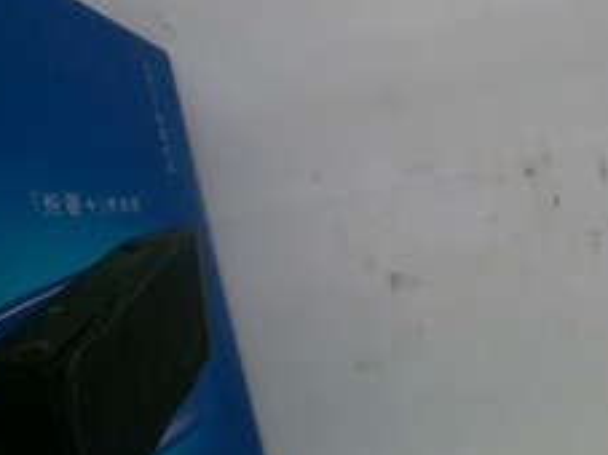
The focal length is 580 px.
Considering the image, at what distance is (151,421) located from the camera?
0.271 feet

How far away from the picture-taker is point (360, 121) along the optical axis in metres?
0.259

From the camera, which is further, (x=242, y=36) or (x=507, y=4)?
(x=242, y=36)

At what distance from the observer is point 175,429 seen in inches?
8.28

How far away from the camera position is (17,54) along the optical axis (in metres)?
0.174

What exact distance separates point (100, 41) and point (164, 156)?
0.050 metres

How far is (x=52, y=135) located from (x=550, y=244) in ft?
0.632

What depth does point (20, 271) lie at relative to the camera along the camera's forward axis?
15.6 centimetres

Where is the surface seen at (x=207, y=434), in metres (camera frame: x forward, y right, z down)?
(0.231, -0.035, 0.079)

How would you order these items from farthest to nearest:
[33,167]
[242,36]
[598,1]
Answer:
[242,36], [598,1], [33,167]

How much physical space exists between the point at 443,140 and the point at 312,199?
0.065 metres

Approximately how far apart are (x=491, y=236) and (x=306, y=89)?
0.106 m

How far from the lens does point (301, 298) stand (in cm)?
27.0

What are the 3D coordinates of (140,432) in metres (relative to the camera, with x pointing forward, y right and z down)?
(0.079, -0.020, 0.026)

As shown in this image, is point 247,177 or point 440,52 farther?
point 247,177

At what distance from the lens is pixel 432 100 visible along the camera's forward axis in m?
0.251

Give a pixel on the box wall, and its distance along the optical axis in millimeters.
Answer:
[22, 159], 167 millimeters

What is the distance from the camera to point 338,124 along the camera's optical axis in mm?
261
